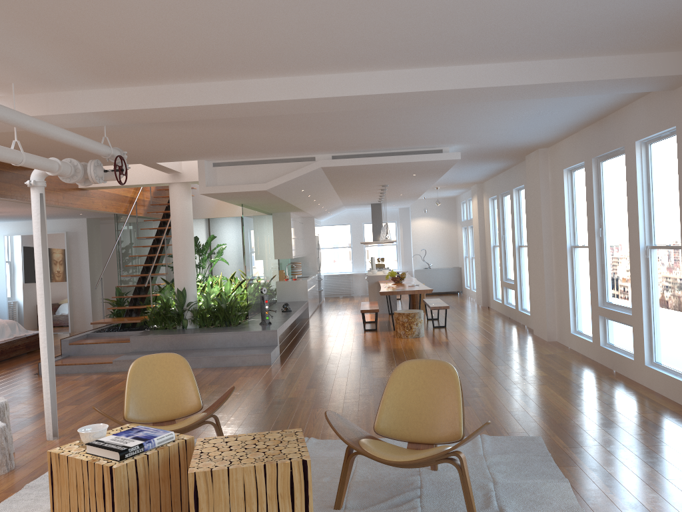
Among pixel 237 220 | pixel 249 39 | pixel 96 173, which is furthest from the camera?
pixel 237 220

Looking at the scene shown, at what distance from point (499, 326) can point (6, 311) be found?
9984 millimetres

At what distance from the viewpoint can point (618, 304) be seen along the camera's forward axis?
634 centimetres

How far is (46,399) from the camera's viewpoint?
193 inches

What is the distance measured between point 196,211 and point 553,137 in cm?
829

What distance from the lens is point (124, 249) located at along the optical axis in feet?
35.5

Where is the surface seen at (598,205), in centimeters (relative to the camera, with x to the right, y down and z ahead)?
(291, -58, 668)

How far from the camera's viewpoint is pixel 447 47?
4008 millimetres

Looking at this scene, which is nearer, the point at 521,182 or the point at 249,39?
the point at 249,39

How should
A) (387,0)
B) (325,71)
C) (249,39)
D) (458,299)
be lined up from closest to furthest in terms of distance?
(387,0) → (249,39) → (325,71) → (458,299)

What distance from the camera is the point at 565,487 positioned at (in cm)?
347

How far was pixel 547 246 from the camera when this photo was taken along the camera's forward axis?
326 inches

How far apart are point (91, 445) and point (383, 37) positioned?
9.50 ft

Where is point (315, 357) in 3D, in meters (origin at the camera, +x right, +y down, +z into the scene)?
(-0.35, 1.38, 8.06)

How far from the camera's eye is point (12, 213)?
33.6 feet

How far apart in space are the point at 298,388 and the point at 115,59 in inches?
148

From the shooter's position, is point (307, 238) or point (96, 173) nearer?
point (96, 173)

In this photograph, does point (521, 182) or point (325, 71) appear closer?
point (325, 71)

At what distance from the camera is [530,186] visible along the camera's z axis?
8.77 meters

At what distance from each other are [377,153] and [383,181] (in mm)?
2051

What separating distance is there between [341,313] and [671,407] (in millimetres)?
8737

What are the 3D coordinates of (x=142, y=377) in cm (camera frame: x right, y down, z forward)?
(-147, 90, 437)

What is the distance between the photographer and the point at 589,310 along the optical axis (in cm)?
719
